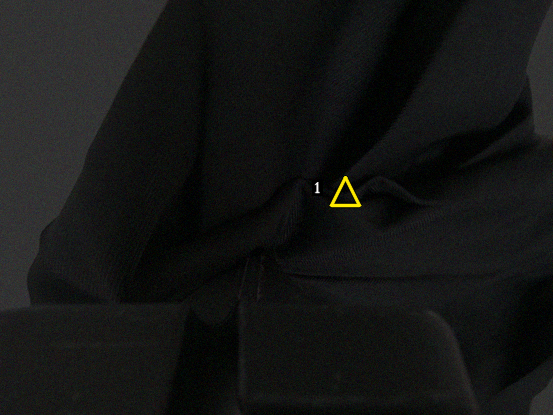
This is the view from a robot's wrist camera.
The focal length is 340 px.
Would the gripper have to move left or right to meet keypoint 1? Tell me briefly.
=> Right, as far as I can tell.
